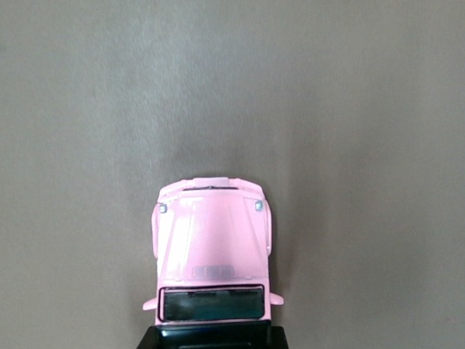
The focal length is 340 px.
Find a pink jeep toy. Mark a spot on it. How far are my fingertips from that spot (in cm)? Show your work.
Where the fingertips would meet: at (215, 343), depth: about 16.4 cm
Pink jeep toy: at (211, 221), depth: about 14.3 cm
Ahead = object depth - fingertip depth = 14.3 - 16.4 = -2.1 cm
Right of the fingertips: about 0.0 cm
Down from the fingertips: about -5.9 cm
Distance = sqrt(ahead^2 + right^2 + down^2) = sqrt((-2.1)^2 + 0.0^2 + (-5.9)^2) = 6.3 cm
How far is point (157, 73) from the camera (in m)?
0.153
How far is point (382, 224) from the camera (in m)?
0.164
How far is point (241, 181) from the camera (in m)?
0.154
